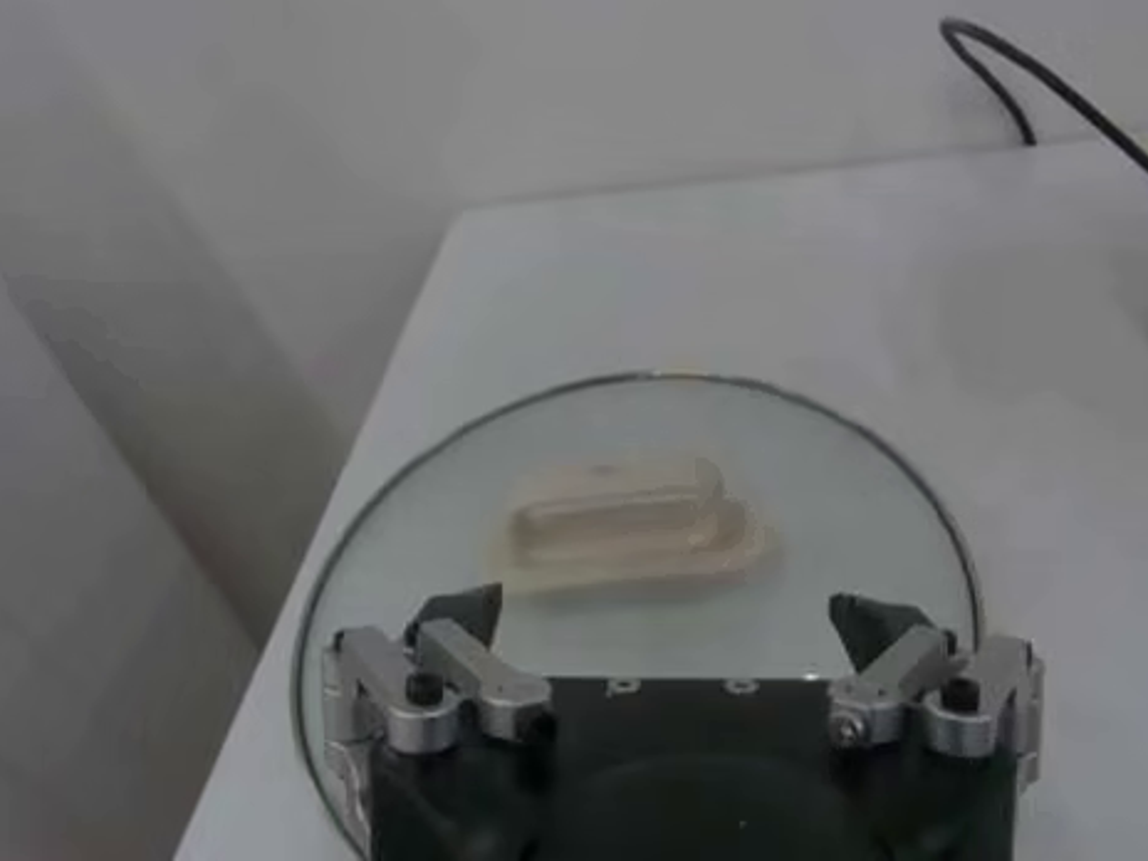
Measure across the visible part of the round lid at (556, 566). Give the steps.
Actual span ~ 28.1 cm
Opposite edges: (302, 630), (919, 475)
Span in the image = sqrt((919 - 302)**2 + (630 - 475)**2) = 636 px
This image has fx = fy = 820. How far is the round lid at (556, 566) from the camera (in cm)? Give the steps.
Distance = focal length * actual span / span in the image = 820 * 28.1 / 636 = 36.2 cm
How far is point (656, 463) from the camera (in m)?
0.323
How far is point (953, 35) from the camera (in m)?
0.567
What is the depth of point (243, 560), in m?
0.964
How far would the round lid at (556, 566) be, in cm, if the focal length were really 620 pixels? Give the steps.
Distance = focal length * actual span / span in the image = 620 * 28.1 / 636 = 27.4 cm
